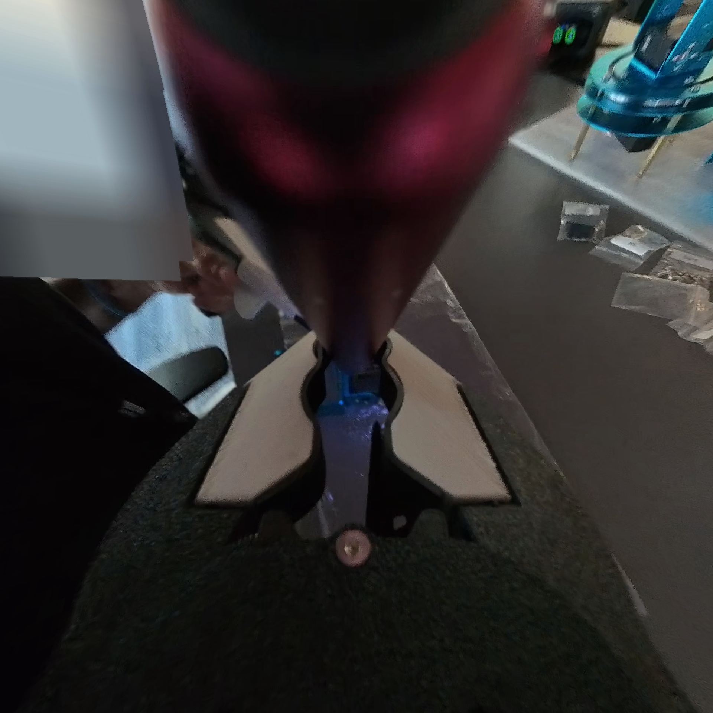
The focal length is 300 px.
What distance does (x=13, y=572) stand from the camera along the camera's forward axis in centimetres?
16.1

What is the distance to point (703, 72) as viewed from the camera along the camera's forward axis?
0.869 feet

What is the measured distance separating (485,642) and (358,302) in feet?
0.18

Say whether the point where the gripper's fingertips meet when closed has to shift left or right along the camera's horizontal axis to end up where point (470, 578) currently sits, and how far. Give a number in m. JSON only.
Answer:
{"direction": "right", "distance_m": 0.019}

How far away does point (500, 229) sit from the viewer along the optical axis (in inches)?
12.81

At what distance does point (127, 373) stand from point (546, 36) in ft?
2.21

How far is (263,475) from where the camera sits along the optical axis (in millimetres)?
68

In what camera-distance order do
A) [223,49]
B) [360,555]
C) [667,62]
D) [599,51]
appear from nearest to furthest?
[223,49] → [360,555] → [667,62] → [599,51]

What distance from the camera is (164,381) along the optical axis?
461mm

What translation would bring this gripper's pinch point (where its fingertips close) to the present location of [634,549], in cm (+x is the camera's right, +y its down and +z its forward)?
(16.9, 13.1, 2.8)

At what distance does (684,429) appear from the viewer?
206 millimetres

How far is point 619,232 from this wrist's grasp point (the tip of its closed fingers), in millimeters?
314

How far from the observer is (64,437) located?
20.4cm

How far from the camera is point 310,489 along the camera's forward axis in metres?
0.07

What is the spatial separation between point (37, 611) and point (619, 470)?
36.1cm

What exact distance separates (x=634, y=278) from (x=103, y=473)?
1.505 feet

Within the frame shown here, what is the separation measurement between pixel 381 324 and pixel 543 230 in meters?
0.33

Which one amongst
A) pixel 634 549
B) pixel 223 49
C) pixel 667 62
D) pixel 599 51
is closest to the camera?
pixel 223 49

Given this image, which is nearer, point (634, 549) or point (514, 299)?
point (634, 549)

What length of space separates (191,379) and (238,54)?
0.49 meters

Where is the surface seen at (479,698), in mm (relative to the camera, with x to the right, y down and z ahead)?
(15, 43, 37)

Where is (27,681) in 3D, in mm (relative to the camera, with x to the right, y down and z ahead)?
(-167, 165, 152)

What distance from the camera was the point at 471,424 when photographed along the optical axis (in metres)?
0.08

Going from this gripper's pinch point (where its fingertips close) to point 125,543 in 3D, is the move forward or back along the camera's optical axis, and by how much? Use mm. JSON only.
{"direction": "back", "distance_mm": 96}

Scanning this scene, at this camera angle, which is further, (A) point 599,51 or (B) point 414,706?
(A) point 599,51

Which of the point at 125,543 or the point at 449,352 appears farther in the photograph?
the point at 449,352

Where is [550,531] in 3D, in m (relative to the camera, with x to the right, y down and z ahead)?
(0.037, 0.034, 0.057)
